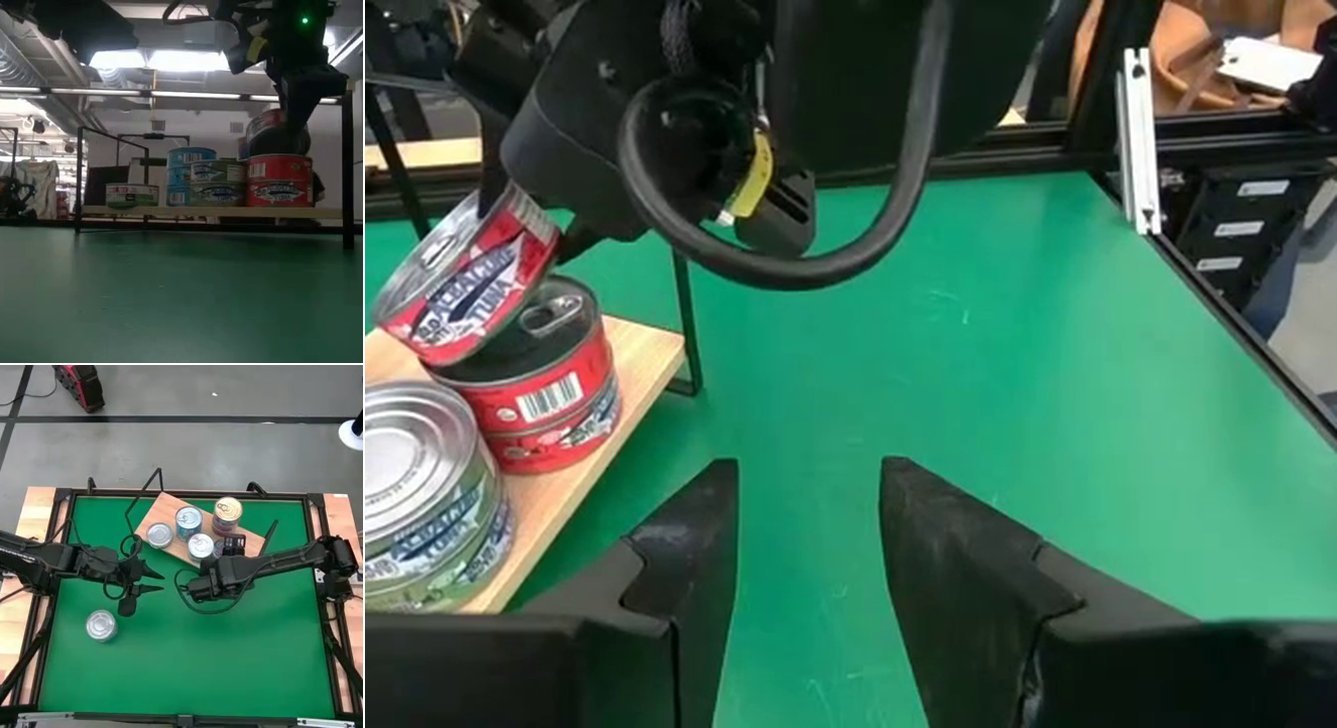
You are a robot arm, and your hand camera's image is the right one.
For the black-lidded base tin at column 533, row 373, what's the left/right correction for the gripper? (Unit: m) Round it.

0.11 m left.

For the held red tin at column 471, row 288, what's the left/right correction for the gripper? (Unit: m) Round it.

0.12 m left.

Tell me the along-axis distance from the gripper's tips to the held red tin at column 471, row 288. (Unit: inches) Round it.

Roughly 6 in.

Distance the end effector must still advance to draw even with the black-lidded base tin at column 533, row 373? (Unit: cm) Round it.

Roughly 17 cm.

